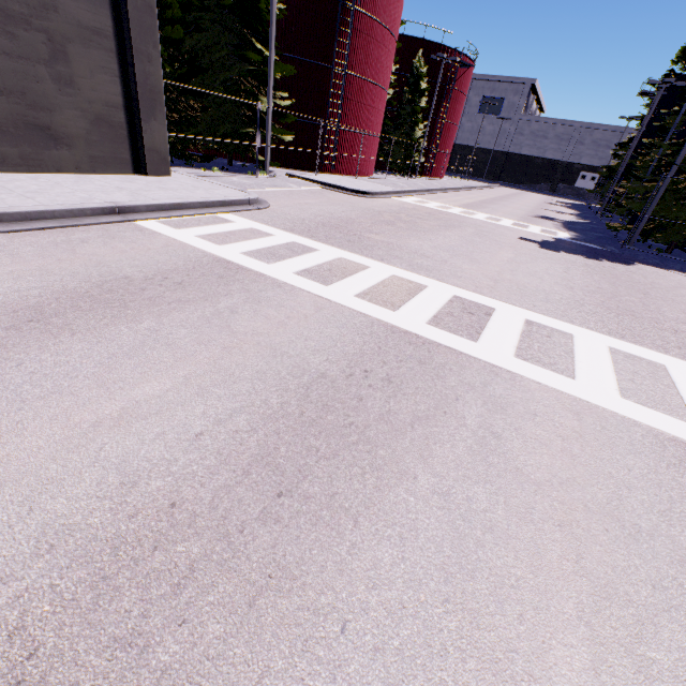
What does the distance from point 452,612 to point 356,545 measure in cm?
69

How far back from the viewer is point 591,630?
2145 mm

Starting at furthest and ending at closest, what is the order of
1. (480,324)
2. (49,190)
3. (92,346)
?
(49,190), (480,324), (92,346)

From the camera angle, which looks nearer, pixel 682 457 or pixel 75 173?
pixel 682 457

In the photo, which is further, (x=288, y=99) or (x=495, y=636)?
(x=288, y=99)

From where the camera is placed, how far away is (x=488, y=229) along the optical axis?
1518 centimetres

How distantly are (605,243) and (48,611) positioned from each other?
2108 cm

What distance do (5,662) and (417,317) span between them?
545 cm

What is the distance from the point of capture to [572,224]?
22.1 meters

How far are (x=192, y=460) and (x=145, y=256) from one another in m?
4.96

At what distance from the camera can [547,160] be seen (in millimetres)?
63594

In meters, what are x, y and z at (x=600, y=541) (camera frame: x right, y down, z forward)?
(2.02, 1.56, 2.69)

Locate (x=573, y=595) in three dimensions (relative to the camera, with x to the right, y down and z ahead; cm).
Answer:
(156, 170, 231)

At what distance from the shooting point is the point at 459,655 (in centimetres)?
193

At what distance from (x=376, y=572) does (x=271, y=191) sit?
50.8 ft

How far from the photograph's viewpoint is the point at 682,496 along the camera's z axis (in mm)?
3242

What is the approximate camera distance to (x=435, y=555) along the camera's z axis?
240cm

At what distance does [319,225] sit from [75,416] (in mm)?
9000

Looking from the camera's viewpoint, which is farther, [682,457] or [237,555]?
[682,457]

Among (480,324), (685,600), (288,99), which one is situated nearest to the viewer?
(685,600)

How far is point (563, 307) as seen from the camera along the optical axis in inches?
297

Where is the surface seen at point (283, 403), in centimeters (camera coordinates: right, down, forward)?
(-60, 62, 349)

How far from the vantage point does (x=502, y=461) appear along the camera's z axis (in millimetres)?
3270
